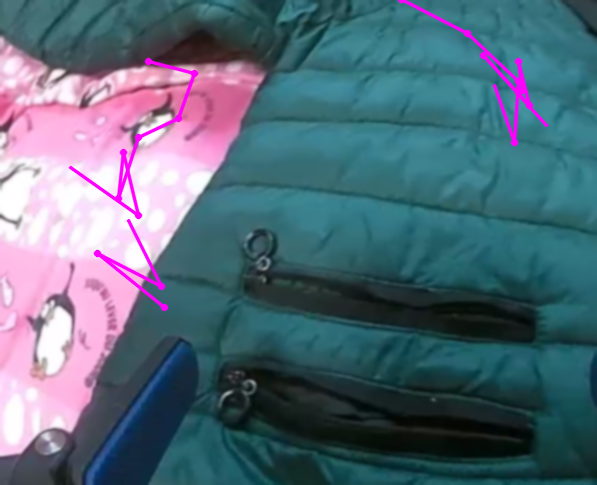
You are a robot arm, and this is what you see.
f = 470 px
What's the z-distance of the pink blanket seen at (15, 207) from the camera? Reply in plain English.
The distance from the camera to the pink blanket seen at (15, 207) is 0.282 m.

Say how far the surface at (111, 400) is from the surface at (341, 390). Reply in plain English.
A straight line from the surface at (111, 400) to the surface at (341, 390) would be 0.091 m long.

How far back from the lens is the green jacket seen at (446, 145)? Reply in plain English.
The distance from the camera to the green jacket seen at (446, 145) is 0.208 m.

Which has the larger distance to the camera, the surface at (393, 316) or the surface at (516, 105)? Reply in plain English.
Of the surface at (393, 316) and the surface at (516, 105), the camera is farther from the surface at (516, 105).

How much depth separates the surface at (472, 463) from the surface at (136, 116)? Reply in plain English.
From the camera, the surface at (136, 116) is more distant than the surface at (472, 463) by 0.179 m.

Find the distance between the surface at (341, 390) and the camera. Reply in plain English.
The estimated depth of the surface at (341, 390) from the camera is 0.160 m.

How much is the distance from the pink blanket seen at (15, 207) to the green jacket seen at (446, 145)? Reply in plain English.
Straight-line distance, the pink blanket seen at (15, 207) to the green jacket seen at (446, 145): 0.274 m.

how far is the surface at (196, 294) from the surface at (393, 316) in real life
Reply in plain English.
The distance from the surface at (393, 316) to the surface at (196, 294) is 0.079 m.

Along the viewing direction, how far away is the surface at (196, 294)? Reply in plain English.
From where the picture was taken, the surface at (196, 294) is about 0.190 m away.

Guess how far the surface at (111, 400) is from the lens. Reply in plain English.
The image puts the surface at (111, 400) at a depth of 0.089 m.

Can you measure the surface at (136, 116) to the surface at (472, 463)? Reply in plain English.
Measured point to point, the surface at (136, 116) and the surface at (472, 463) are 0.294 m apart.

